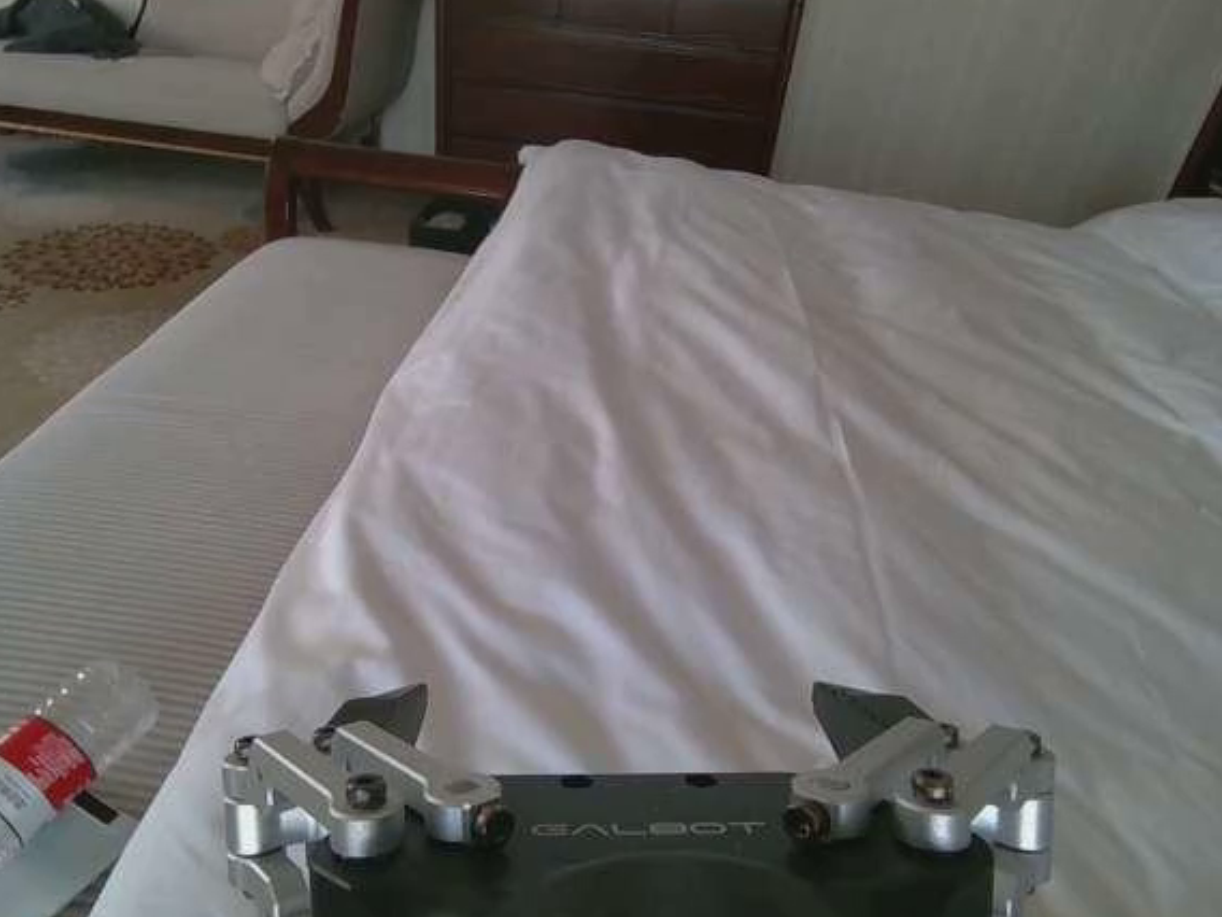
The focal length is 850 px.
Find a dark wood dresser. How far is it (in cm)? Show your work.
Pixel: (661, 65)
Edge pixels: (440, 69), (788, 75)
Size in the image = sqrt((788 - 440)**2 + (75 - 69)**2) = 348 px
True size ~ 114.0 cm
Distance from the camera = focal length * true size / size in the image = 850 * 114.0 / 348 = 278.4 cm
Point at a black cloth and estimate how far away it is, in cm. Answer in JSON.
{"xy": [44, 22], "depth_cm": 291.0}
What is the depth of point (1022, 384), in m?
0.875
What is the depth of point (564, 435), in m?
0.698
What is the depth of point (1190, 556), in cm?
65.7
